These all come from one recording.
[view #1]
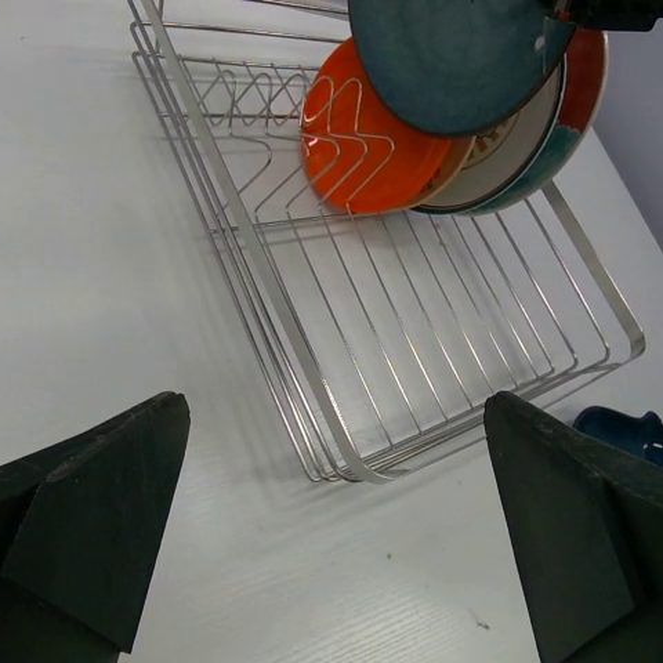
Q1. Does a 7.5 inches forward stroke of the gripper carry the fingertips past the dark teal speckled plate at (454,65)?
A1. no

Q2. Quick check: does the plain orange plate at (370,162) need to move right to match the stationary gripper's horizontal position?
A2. no

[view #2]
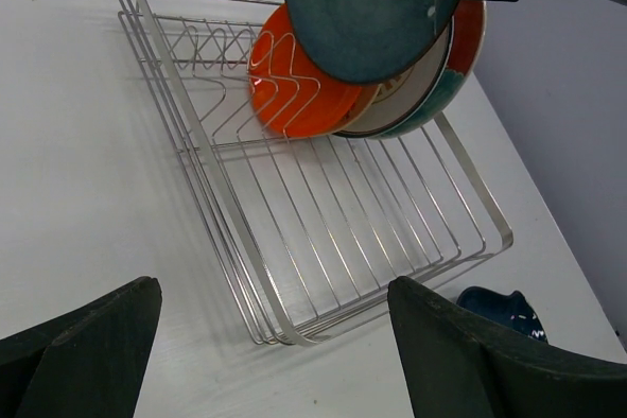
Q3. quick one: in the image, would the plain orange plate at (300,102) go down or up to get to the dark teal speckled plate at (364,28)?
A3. up

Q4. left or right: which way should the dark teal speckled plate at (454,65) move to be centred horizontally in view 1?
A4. left

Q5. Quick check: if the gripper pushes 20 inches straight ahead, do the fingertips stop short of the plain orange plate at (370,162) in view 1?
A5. no

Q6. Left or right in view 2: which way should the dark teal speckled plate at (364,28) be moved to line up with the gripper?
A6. left

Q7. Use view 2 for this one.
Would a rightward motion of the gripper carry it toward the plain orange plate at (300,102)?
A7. yes

